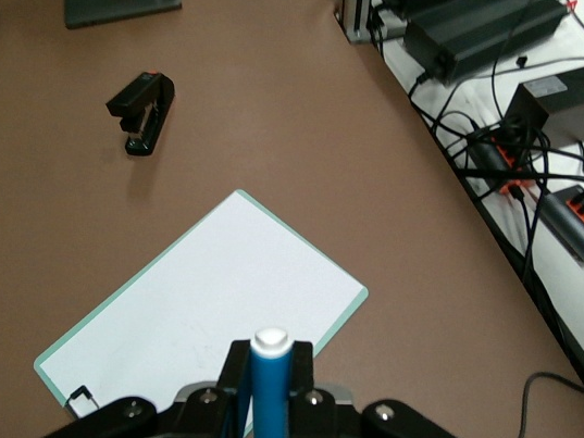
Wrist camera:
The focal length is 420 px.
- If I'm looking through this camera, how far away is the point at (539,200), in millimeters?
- 497 millimeters
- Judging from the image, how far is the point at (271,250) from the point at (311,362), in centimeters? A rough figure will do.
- 38 centimeters
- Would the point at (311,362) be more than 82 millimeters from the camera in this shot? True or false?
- true
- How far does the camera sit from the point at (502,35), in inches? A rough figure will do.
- 25 inches
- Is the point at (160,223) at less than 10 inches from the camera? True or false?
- false
